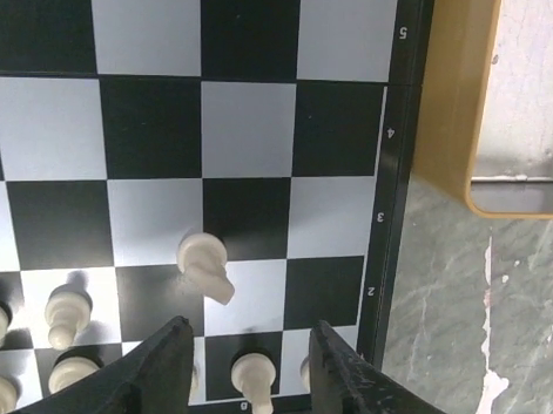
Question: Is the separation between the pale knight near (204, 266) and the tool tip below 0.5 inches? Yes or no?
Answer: no

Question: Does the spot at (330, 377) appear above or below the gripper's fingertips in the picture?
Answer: below

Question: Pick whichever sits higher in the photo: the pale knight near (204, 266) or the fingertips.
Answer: the pale knight near (204, 266)

